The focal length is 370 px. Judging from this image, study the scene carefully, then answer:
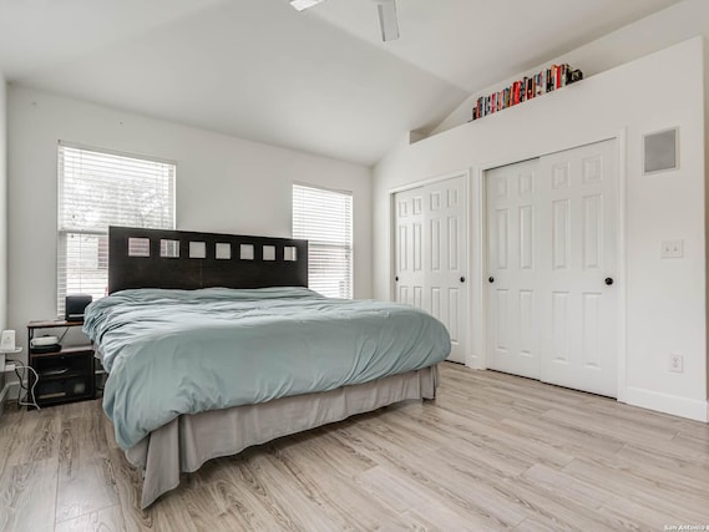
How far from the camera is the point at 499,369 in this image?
3.77 meters

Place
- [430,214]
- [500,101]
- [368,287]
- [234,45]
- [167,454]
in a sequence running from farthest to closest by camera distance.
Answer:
[368,287] > [430,214] > [500,101] > [234,45] > [167,454]

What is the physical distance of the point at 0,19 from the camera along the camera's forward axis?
8.03 feet

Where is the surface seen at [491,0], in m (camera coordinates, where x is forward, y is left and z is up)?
(2.84, -1.07, 2.06)

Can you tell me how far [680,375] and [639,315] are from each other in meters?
0.46

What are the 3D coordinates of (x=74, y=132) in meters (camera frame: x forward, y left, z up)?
(3.35, 2.42, 1.15)

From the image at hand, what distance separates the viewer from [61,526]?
1.52 m

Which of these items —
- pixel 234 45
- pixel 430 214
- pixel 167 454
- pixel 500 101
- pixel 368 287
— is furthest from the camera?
pixel 368 287

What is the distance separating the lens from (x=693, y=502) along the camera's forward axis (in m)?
1.53

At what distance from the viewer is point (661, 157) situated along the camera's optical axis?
2613 millimetres

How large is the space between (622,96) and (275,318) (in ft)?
10.1

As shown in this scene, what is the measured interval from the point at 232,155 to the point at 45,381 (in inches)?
104

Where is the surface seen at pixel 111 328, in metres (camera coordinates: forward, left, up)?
(2.13, 1.34, -0.34)

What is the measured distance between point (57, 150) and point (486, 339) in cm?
432

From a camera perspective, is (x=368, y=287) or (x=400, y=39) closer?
(x=400, y=39)

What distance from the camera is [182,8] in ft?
8.79

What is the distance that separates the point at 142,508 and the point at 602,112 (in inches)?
154

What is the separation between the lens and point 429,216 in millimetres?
4460

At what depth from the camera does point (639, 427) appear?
91.2 inches

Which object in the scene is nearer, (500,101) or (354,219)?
(500,101)

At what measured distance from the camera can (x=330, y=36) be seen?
10.4ft

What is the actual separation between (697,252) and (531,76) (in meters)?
2.19

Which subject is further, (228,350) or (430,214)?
(430,214)
